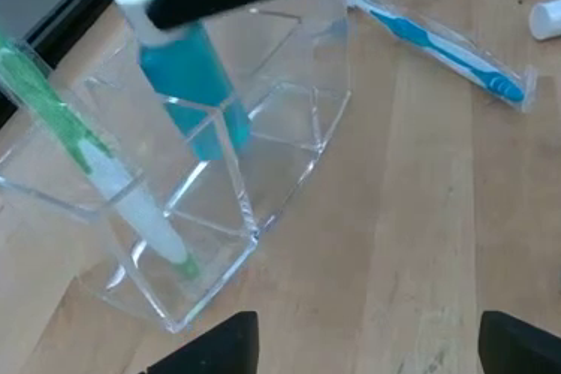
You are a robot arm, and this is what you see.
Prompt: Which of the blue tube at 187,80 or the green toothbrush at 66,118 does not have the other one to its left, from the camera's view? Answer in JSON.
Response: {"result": "the green toothbrush"}

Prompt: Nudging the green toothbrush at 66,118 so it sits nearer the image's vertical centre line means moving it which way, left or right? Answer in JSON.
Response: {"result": "right"}

